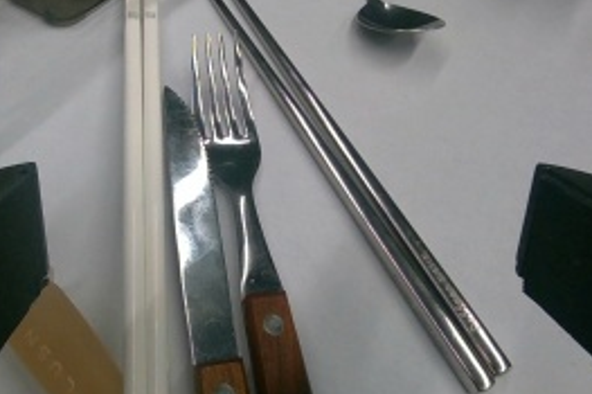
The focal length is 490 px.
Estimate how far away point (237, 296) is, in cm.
15.0
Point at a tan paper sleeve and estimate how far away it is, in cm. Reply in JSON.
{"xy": [64, 354], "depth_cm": 12.8}
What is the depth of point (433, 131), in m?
0.204
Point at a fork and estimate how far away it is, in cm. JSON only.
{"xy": [239, 172], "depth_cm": 17.7}
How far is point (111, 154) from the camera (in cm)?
18.2
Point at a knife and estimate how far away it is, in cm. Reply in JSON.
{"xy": [194, 239], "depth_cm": 15.6}
